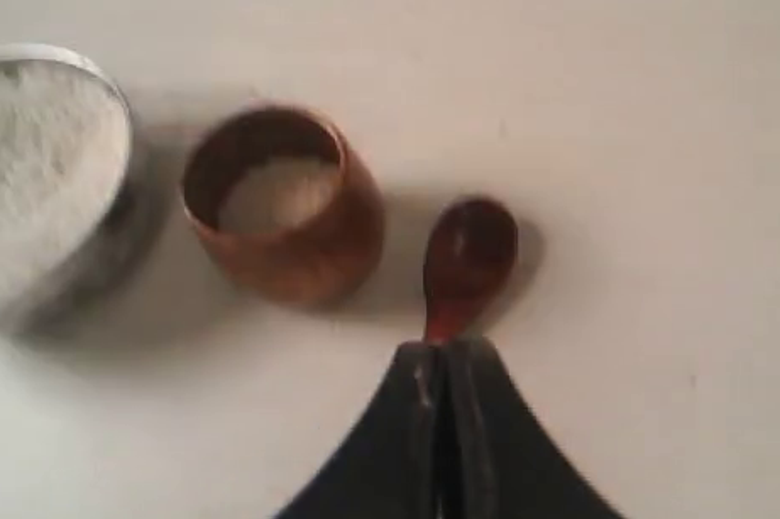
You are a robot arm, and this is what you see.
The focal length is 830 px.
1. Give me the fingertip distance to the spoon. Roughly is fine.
approx. 24cm
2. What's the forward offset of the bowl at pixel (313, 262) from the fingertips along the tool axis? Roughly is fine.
approx. 19cm
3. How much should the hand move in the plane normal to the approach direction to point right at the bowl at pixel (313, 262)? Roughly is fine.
5cm left; 7cm down
